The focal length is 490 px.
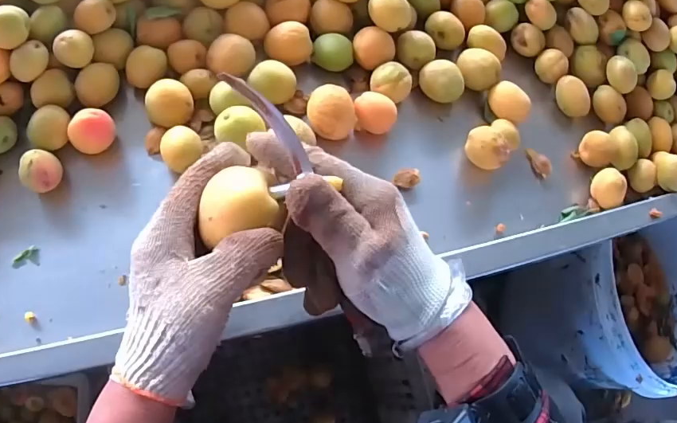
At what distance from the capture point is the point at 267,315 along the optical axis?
1.233 ft

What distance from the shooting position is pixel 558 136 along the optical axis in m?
0.570

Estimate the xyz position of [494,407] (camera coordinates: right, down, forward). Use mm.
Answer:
(102, 115, 276)

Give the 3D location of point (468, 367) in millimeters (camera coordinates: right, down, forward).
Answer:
(81, 89, 279)

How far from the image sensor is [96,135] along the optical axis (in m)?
0.423

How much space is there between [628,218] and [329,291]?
37.3 centimetres

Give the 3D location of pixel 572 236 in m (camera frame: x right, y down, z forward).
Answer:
(0.227, 0.015, 0.434)

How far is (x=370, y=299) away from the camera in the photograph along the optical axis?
0.885 feet

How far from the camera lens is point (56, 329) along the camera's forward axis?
38.0 cm

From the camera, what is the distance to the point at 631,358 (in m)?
0.542

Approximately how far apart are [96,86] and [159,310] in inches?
11.56

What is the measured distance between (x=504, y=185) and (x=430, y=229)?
10.9cm

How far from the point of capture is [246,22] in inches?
19.20

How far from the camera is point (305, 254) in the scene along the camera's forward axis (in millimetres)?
300

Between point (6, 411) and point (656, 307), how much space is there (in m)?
1.130

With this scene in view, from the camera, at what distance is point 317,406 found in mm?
757
